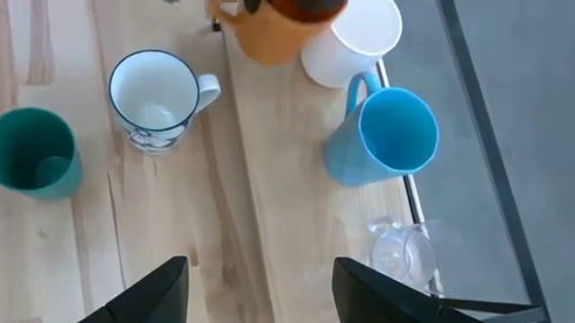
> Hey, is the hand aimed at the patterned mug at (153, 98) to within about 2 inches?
no
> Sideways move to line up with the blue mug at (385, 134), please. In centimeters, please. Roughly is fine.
Approximately 16 centimeters right.
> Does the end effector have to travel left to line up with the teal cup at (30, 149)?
yes
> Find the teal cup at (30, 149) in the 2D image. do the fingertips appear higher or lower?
In the 2D image, the fingertips appear lower than the teal cup at (30, 149).
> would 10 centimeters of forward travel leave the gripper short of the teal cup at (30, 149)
yes
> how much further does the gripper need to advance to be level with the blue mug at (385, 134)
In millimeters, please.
It's 326 millimeters.
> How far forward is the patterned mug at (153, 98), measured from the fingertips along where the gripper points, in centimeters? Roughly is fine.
Something like 32 centimeters.
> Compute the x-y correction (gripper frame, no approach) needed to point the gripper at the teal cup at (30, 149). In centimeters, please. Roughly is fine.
You'd move 23 centimeters left and 3 centimeters down.
